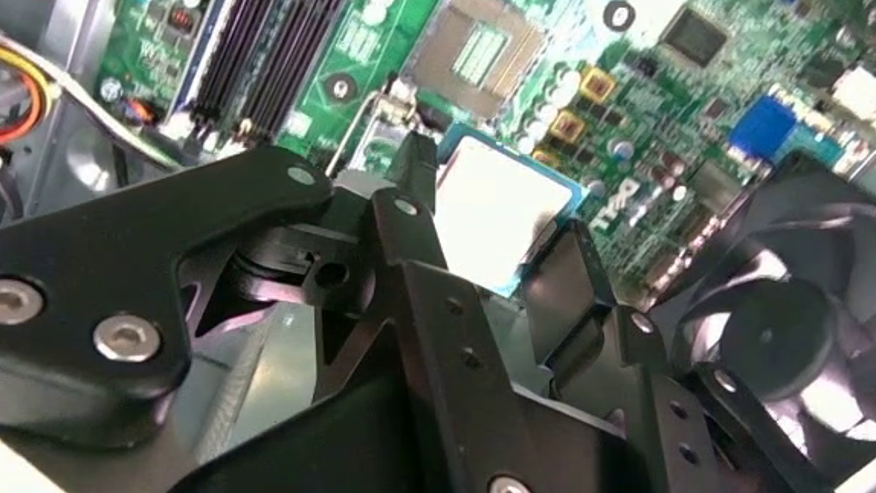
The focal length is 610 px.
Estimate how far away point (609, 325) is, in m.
0.121
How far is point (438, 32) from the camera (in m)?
0.218
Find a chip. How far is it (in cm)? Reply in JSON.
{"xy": [693, 37], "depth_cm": 22.2}
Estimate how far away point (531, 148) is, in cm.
24.0
